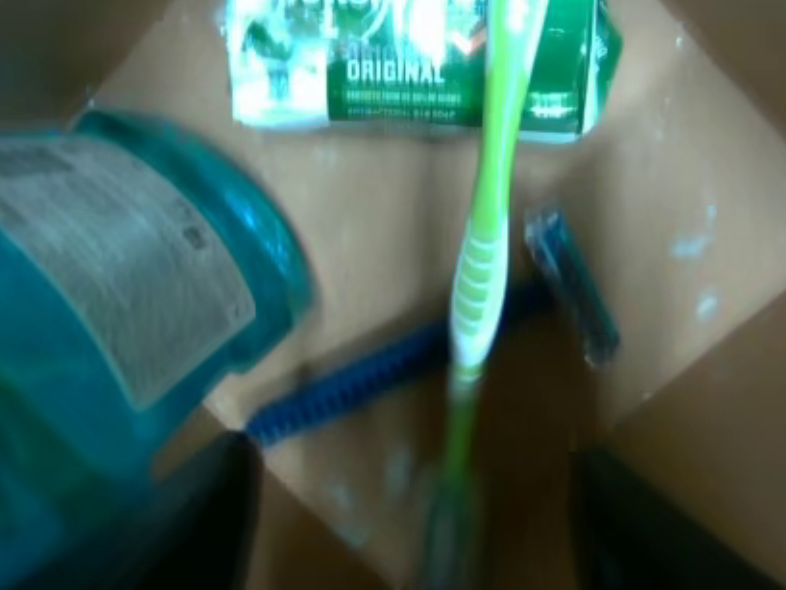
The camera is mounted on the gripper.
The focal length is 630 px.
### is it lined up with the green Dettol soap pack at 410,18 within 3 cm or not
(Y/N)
N.

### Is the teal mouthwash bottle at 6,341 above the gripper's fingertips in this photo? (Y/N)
Y.

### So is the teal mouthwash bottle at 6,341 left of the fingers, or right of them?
Left, that's it.

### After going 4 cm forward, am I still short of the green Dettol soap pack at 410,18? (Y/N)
Y.

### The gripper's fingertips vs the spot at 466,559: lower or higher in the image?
In the image, the gripper's fingertips appear higher than the spot at 466,559.

